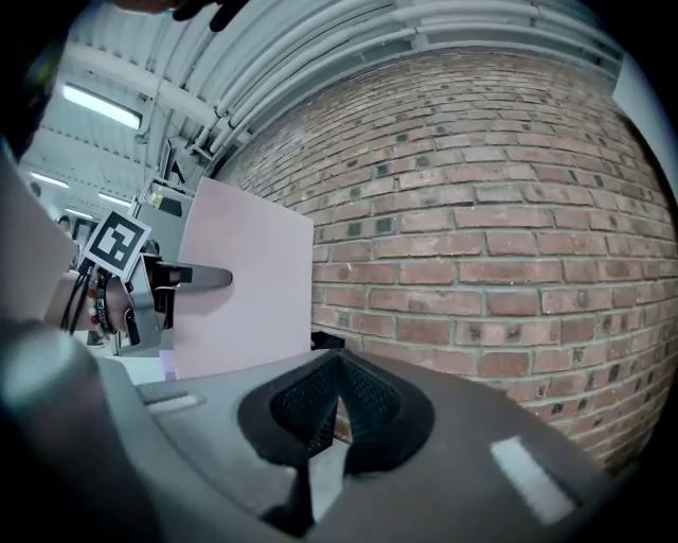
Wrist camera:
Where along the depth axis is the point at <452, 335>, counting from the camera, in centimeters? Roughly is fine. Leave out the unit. 26
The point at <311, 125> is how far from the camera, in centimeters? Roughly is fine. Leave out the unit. 65
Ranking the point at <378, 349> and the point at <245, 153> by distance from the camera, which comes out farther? point at <245, 153>
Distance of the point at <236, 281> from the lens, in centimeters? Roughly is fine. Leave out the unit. 23
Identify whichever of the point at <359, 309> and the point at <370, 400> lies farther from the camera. point at <359, 309>
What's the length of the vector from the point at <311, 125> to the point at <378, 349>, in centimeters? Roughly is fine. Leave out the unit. 101
